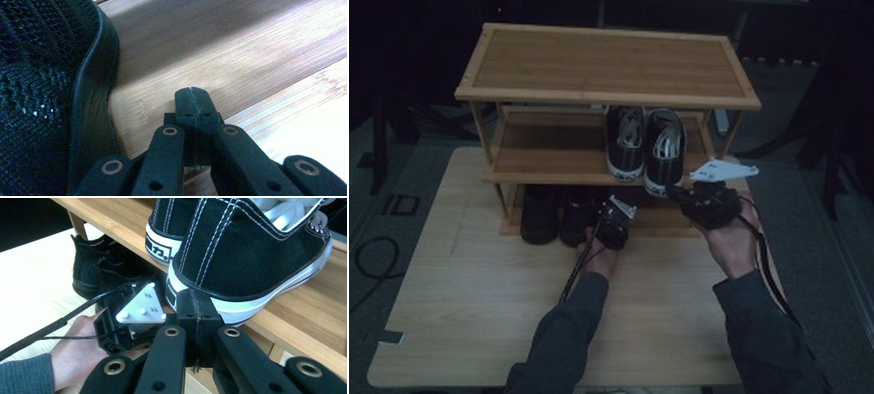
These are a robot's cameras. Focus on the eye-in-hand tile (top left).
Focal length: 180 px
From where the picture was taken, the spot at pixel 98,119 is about 92 mm away.
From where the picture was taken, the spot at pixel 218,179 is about 71 mm away.
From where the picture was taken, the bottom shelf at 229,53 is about 136 mm away.
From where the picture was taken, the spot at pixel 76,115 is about 88 mm away.
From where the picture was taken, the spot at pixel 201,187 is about 87 mm away.
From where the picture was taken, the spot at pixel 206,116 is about 76 mm away.
